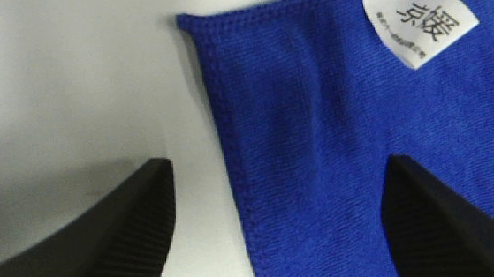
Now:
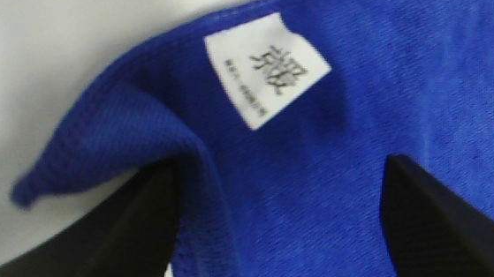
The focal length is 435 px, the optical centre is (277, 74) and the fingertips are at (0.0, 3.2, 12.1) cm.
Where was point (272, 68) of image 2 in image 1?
[425, 19]
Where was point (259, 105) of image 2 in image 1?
[418, 49]
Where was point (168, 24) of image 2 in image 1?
out of view
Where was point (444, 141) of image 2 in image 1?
out of view
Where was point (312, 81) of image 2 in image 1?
[463, 32]
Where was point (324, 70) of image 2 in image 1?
[473, 22]
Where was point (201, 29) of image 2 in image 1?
out of view
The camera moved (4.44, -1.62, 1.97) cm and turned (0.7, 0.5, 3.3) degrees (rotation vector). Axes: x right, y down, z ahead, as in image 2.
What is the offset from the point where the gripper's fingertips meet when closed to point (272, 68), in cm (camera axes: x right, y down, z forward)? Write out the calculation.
Same point in image 1: (425, 19)
Lens distortion: small
With the camera's turn undone = (425, 19) rotated by (-0.7, -0.5, -3.3) degrees = (417, 16)
Disparity in x = 417 - 272 = 145 px
Pixels from centre = 417 - 277 = 140 px
Depth = (focal length · move right - pixels from centre · move ahead) / disparity = (435 · 4.44 - 140 · 1.97) / 145 = (1931.4 - 275.8) / 145 = 1655.6 / 145 = 11.4 cm
Right of the camera = (x - centre x) · depth / focal length = (272 - 277) · 11.4 / 435 = -0.1 cm
Down from the camera = (y - centre y) · depth / focal length = (68 - 74) · 11.4 / 435 = -0.2 cm
From the fingertips = (right, down, depth) - fingertips = (-0.1, -0.2, 11.4) - (0.0, 3.2, 12.1) = (-0.1, -3.4, -0.7) cm
Would closing now pinch that exact spot? no
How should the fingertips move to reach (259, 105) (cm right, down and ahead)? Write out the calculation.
Same point in image 1: (418, 49)
Lens distortion: small
With the camera's turn undone = (418, 49) rotated by (-0.7, -0.5, -3.3) degrees = (412, 46)
Disparity in x = 412 - 259 = 153 px
Pixels from centre = 412 - 277 = 135 px
Depth = (focal length · move right - pixels from centre · move ahead) / disparity = (435 · 4.44 - 135 · 1.97) / 153 = (1931.4 - 265.95) / 153 = 1665.45 / 153 = 10.9 cm
Right of the camera = (x - centre x) · depth / focal length = (259 - 277) · 10.9 / 435 = -0.5 cm
Down from the camera = (y - centre y) · depth / focal length = (105 - 74) · 10.9 / 435 = 0.8 cm
From the fingertips = (right, down, depth) - fingertips = (-0.5, 0.8, 10.9) - (0.0, 3.2, 12.1) = (-0.5, -2.4, -1.2) cm
Would closing now pinch that exact spot? no
